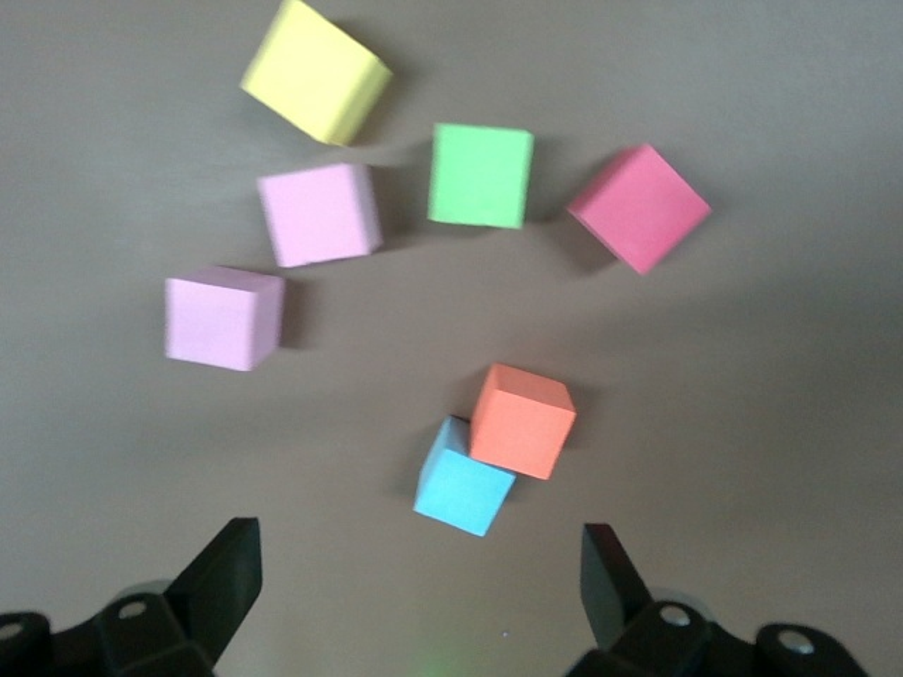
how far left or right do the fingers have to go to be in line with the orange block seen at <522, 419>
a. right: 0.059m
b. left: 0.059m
a
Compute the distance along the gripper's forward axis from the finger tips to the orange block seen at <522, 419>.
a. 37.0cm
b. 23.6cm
b
